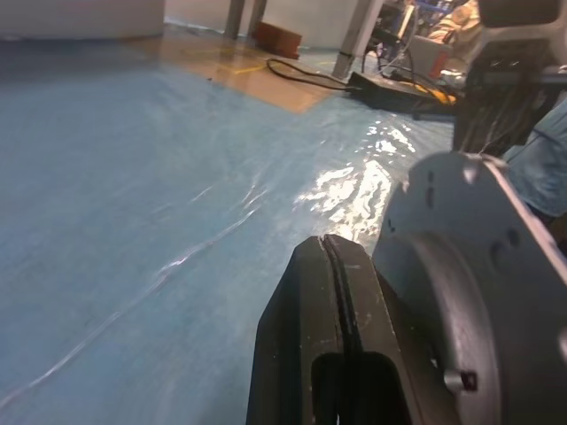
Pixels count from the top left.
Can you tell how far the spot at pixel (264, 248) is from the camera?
From the lens, the spot at pixel (264, 248) is about 222 mm away.

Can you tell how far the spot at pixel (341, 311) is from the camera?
From the lens, the spot at pixel (341, 311) is about 64 mm away.

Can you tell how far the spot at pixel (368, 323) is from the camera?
From the lens, the spot at pixel (368, 323) is about 61 mm away.

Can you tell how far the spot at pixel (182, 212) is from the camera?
From the lens, the spot at pixel (182, 212) is about 233 mm away.

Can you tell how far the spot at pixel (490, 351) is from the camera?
From the lens, the spot at pixel (490, 351) is about 64 mm away.

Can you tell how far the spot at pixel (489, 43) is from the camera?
From the lens, the spot at pixel (489, 43) is about 221 mm away.

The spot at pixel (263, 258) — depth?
In this image, the depth of the spot at pixel (263, 258) is roughly 213 mm.

